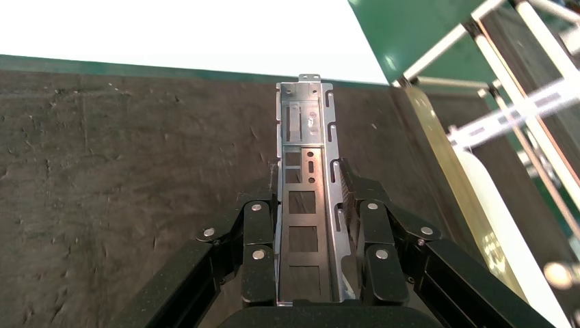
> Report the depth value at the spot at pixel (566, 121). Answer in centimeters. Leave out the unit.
71.9
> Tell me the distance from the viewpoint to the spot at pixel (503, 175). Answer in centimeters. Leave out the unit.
122.0
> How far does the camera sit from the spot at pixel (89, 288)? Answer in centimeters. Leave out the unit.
15.9
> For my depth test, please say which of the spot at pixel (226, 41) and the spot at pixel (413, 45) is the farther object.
spot at pixel (413, 45)
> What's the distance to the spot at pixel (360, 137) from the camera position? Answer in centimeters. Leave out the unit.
30.9
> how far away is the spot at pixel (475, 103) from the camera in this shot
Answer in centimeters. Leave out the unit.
139.0
